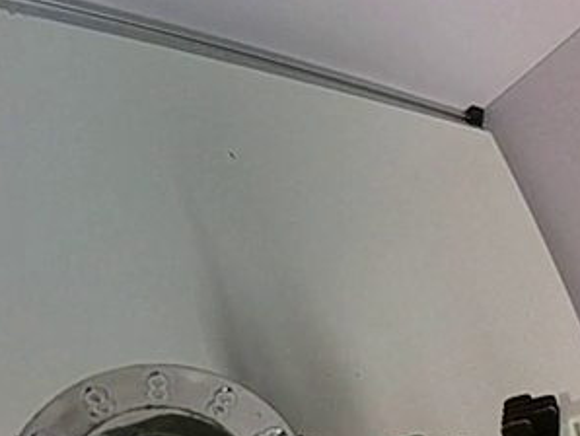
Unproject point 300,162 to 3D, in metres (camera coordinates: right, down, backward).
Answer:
(0.009, -0.045, -0.537)

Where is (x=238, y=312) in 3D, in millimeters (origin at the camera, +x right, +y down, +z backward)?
(-31, 59, -414)

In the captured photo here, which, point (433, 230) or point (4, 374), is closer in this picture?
point (4, 374)

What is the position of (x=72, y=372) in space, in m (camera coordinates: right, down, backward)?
(-0.107, 0.081, -0.319)

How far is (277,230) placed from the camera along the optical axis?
0.477 meters

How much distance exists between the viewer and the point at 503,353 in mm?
595

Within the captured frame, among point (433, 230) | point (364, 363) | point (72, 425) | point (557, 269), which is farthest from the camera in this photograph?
point (557, 269)

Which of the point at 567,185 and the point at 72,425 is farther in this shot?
the point at 567,185

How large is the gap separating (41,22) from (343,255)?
0.933 ft

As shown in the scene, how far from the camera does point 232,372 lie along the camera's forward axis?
386mm

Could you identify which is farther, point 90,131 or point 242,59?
point 242,59

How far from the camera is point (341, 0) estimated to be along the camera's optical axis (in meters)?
0.601

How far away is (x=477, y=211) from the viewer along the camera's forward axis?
703mm

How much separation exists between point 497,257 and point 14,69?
0.508 meters

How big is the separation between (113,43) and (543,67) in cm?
59.7

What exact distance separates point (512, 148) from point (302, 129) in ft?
1.345

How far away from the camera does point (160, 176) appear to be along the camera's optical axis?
43.0cm

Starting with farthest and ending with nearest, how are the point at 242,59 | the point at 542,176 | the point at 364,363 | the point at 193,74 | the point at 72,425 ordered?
the point at 542,176
the point at 242,59
the point at 193,74
the point at 364,363
the point at 72,425

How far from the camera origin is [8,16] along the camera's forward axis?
41.1 centimetres

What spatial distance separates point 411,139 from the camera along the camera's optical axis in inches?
27.07

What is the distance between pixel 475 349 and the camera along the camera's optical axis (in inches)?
22.39

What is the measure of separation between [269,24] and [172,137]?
0.653 ft

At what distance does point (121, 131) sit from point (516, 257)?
47.3cm
